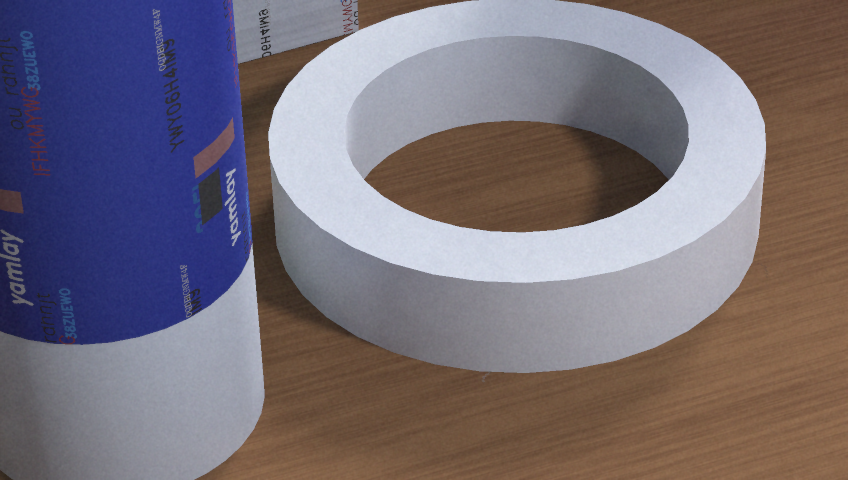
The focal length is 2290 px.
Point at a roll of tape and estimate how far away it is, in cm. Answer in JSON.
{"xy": [517, 276], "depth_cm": 46.3}
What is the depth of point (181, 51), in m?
0.40
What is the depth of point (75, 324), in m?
0.42
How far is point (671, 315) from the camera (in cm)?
48.0
